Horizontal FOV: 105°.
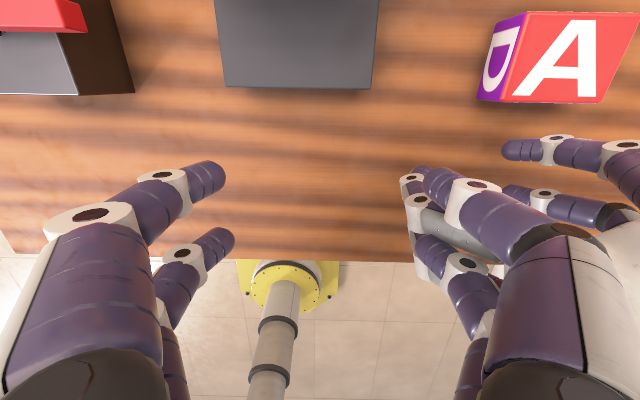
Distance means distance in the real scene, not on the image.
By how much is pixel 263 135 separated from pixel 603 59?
1.222 feet

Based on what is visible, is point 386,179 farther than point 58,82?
Yes

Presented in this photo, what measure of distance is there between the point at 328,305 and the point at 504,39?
4.970 feet

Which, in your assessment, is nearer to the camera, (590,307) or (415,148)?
(590,307)

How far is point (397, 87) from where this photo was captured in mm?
303

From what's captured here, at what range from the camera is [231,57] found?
0.239m

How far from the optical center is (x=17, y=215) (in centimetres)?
39.0

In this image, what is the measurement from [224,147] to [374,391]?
2.291 metres

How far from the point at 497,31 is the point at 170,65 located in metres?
0.376

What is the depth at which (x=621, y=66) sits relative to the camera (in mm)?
290

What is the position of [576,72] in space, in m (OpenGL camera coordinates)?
(0.261, 0.130, -0.249)

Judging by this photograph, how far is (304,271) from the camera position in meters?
1.202

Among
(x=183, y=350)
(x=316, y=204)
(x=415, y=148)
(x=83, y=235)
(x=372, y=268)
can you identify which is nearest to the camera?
(x=83, y=235)

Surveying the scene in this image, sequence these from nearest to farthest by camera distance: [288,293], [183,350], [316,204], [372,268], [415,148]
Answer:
1. [415,148]
2. [316,204]
3. [288,293]
4. [372,268]
5. [183,350]

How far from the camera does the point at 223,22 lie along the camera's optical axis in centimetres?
22.7

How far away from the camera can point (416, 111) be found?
1.032ft

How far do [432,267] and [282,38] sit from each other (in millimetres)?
243

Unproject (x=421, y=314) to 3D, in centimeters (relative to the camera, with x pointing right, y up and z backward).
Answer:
(63.9, -72.1, -154.3)

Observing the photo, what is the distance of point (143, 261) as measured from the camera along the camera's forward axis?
88mm

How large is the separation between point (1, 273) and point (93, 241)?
7.548 ft

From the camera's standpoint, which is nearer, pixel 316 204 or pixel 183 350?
pixel 316 204

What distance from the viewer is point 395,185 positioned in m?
0.359

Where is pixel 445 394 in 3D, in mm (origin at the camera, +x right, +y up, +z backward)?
(981, -1521, -1917)
